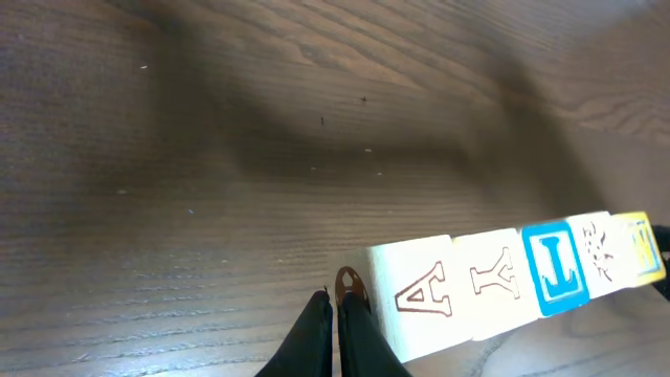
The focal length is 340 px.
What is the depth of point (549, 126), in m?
0.361
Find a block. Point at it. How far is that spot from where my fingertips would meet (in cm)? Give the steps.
Where the fingertips would meet: pixel (334, 309), depth ≈ 9.5 cm
Block: pixel (494, 270), depth ≈ 11.0 cm
Ahead = object depth - fingertip depth = 11.0 - 9.5 = 1.5 cm
Right of the fingertips ≈ 5.2 cm
Down from the fingertips ≈ -0.7 cm
Distance = sqrt(ahead^2 + right^2 + down^2) = sqrt(1.5^2 + 5.2^2 + (-0.7)^2) = 5.5 cm
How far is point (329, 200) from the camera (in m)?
0.215
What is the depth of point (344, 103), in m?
0.229
